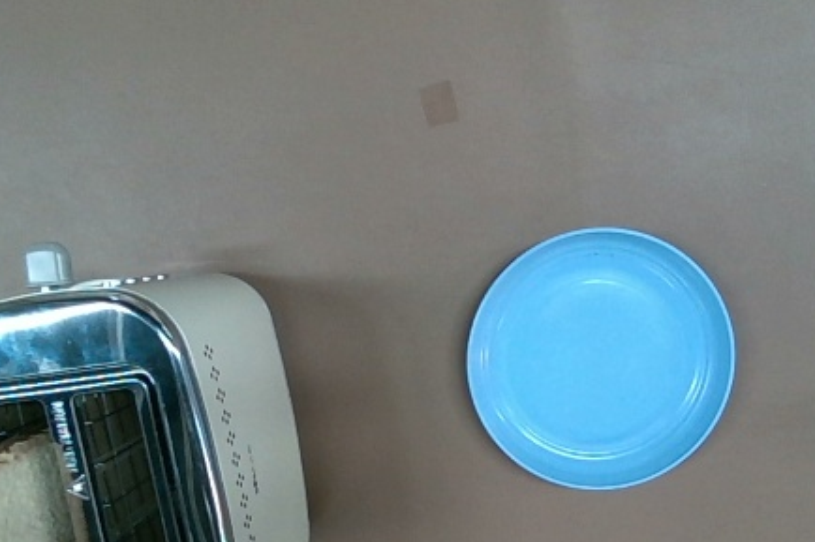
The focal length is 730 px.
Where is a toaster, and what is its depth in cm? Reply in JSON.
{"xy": [153, 374], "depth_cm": 39.1}
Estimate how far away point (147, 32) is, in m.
0.54
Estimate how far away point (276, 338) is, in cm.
56.7
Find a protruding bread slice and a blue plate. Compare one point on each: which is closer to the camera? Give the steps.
Protruding bread slice: at (10, 524), depth ≈ 38.3 cm
Blue plate: at (603, 336), depth ≈ 55.5 cm
Compare the depths: 38.3 < 55.5
Answer: protruding bread slice
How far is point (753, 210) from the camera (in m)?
0.55
